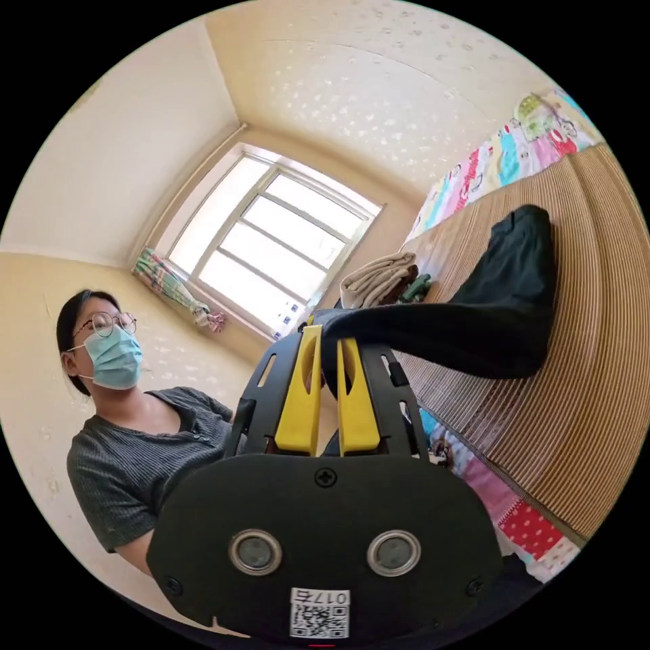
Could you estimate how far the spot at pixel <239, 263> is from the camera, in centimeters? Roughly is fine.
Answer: about 177 cm
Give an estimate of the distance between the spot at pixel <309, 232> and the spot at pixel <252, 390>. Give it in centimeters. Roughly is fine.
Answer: about 198 cm
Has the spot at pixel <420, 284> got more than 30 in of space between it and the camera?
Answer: no
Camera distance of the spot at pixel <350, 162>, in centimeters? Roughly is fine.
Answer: about 145 cm
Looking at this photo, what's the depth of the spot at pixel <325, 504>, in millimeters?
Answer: about 38 mm
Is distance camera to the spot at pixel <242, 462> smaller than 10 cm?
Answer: yes
